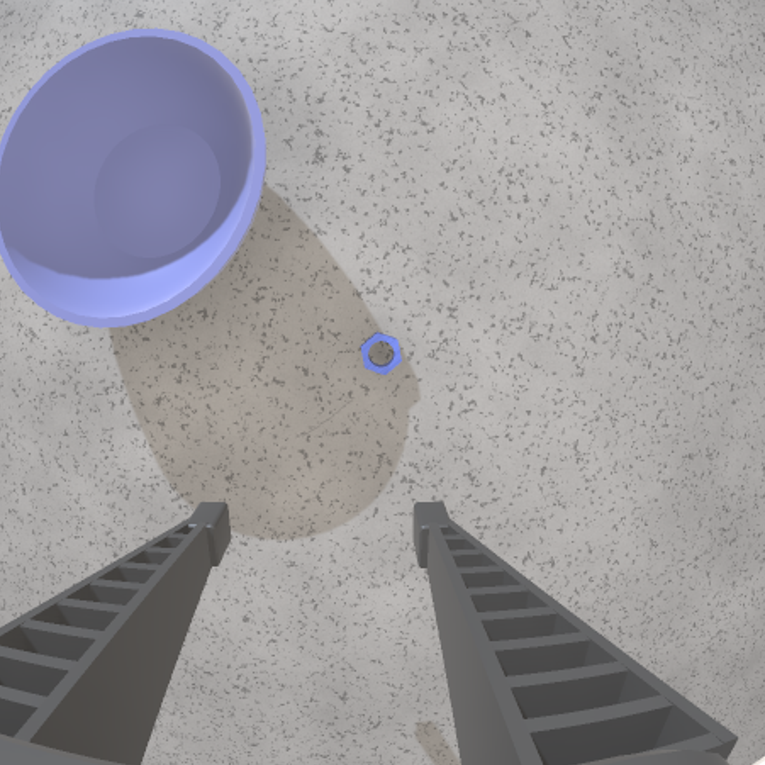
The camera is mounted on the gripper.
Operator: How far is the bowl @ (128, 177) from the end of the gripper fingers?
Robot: 141 mm
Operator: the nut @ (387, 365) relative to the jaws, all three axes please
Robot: right 20 mm / up 33 mm / forward 54 mm
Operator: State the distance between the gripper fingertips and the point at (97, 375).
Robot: 115 mm
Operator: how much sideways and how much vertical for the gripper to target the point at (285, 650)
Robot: left 21 mm / down 92 mm
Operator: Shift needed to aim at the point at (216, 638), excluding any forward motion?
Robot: left 52 mm / down 88 mm
